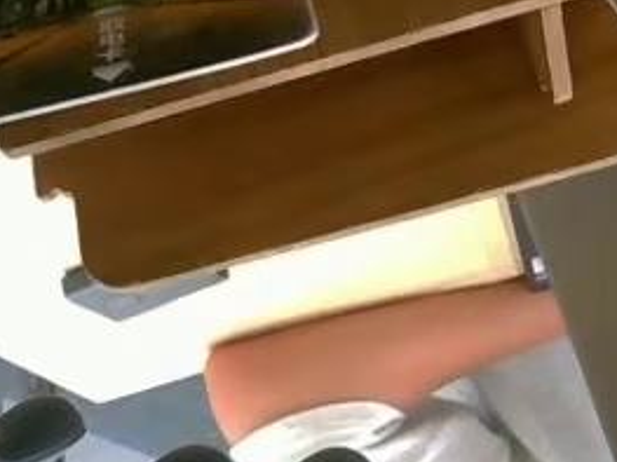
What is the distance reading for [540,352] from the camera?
63.0cm

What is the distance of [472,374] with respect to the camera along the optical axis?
0.635m

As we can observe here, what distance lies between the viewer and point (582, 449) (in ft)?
1.996

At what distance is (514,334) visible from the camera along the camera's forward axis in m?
0.632
